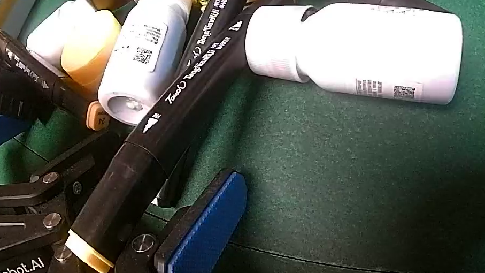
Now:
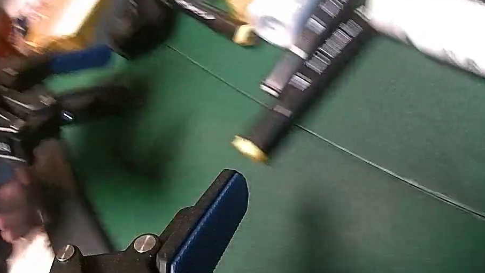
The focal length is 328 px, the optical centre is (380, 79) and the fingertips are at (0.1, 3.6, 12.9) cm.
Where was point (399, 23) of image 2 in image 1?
[288, 57]
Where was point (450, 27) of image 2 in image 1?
[364, 50]
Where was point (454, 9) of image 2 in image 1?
[364, 23]
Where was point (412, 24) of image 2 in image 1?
[307, 57]
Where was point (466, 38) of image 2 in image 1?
[390, 60]
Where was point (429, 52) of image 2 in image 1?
[337, 87]
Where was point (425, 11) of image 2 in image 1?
[324, 36]
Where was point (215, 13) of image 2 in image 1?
[61, 95]
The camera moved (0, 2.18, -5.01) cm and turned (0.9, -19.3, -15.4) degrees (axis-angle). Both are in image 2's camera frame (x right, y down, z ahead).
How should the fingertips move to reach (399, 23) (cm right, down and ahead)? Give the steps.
Match in image 1: (288, 57)
Lens distortion: small
Corrected for the turn = (288, 57) rotated by (-0.9, 19.3, 15.4) degrees = (408, 55)
Disparity in y = 55 - 23 = 32 px
Pixels from centre = 55 - 79 = -24 px
Depth = (focal length * move down - pixels from centre * move ahead) / disparity = (328 * 2.18 - (-24) * (-5.01)) / 32 = (715.04 - 120.24) / 32 = 594.8 / 32 = 18.6 cm
Right of the camera = (x - centre x) * depth / focal length = (399 - 380) * 18.6 / 328 = 1.1 cm
Down from the camera = (y - centre y) * depth / focal length = (23 - 79) * 18.6 / 328 = -3.2 cm
Offset = (right, down, depth) - fingertips = (1.1, -3.2, 18.6) - (0.1, 3.6, 12.9) = (1.0, -6.8, 5.7) cm
Would closing now pinch that exact spot? no
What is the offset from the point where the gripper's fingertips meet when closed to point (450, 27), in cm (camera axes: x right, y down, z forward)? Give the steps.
Match in image 1: (364, 50)
Lens distortion: small
Corrected for the turn = (364, 50) rotated by (-0.9, 19.3, 15.4) degrees = (484, 66)
Disparity in y = 66 - 27 = 39 px
Pixels from centre = 66 - 79 = -13 px
Depth = (focal length * move down - pixels from centre * move ahead) / disparity = (328 * 2.18 - (-13) * (-5.01)) / 39 = (715.04 - 65.13) / 39 = 649.91 / 39 = 16.7 cm
Right of the camera = (x - centre x) * depth / focal length = (450 - 380) * 16.7 / 328 = 3.6 cm
Down from the camera = (y - centre y) * depth / focal length = (27 - 79) * 16.7 / 328 = -2.6 cm
Offset = (right, down, depth) - fingertips = (3.6, -2.6, 16.7) - (0.1, 3.6, 12.9) = (3.5, -6.2, 3.8) cm
Would closing now pinch that exact spot? no
